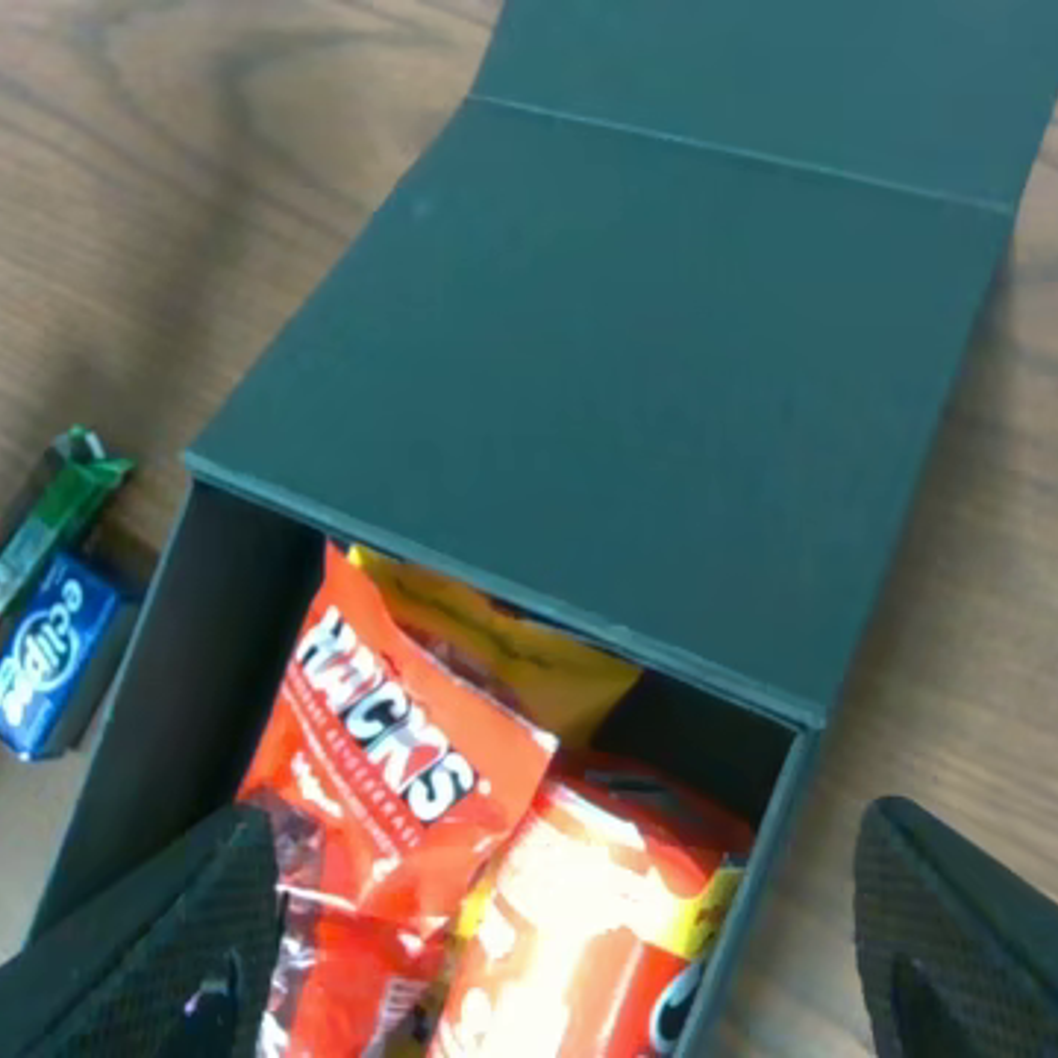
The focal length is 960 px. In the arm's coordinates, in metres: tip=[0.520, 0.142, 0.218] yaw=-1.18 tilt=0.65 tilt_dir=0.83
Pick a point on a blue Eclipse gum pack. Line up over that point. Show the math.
Blue Eclipse gum pack: at (54, 671)
Spot straight below the gripper: (768, 732)
Gap right in the image ≈ -0.269 m
Gap up in the image ≈ 0.017 m
Image right, in the arm's axes = (cos(yaw), sin(yaw)) = (cos(-1.18), sin(-1.18)) = (0.381, -0.925)
Image up, in the arm's axes = (-sin(yaw), cos(yaw)) = (0.925, 0.381)
Move = gap right * image right + gap up * image up = -0.269 * (0.381, -0.925) + 0.017 * (0.925, 0.381) = (-0.087, 0.255) m
New position = tip + move = (0.520, 0.142) + (-0.087, 0.255) = (0.433, 0.397) m
Distance to move = sqrt((-0.087)^2 + 0.255^2) = 0.269 m
Lined up already (within 0.02 m)? 0.269 >= 0.02, so no
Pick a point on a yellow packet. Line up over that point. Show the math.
Yellow packet: at (551, 677)
Spot straight below the gripper: (768, 732)
Gap right in the image ≈ -0.064 m
Gap up in the image ≈ 0.018 m
Image right, in the arm's axes = (cos(yaw), sin(yaw)) = (cos(-1.18), sin(-1.18)) = (0.381, -0.925)
Image up, in the arm's axes = (-sin(yaw), cos(yaw)) = (0.925, 0.381)
Move = gap right * image right + gap up * image up = -0.064 * (0.381, -0.925) + 0.018 * (0.925, 0.381) = (-0.008, 0.066) m
New position = tip + move = (0.520, 0.142) + (-0.008, 0.066) = (0.512, 0.208) m
Distance to move = sqrt((-0.008)^2 + 0.066^2) = 0.066 m
Lined up already (within 0.02 m)? 0.066 >= 0.02, so no
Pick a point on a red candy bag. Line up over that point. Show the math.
Red candy bag: at (395, 774)
Spot straight below the gripper: (768, 732)
Gap right in the image ≈ -0.098 m
Gap up in the image ≈ -0.010 m
Image right, in the arm's axes = (cos(yaw), sin(yaw)) = (cos(-1.18), sin(-1.18)) = (0.381, -0.925)
Image up, in the arm's axes = (-sin(yaw), cos(yaw)) = (0.925, 0.381)
Move = gap right * image right + gap up * image up = -0.098 * (0.381, -0.925) + (-0.010) * (0.925, 0.381) = (-0.047, 0.087) m
New position = tip + move = (0.520, 0.142) + (-0.047, 0.087) = (0.473, 0.229) m
Distance to move = sqrt((-0.047)^2 + 0.087^2) = 0.099 m
Lined up already (within 0.02 m)? 0.099 >= 0.02, so no
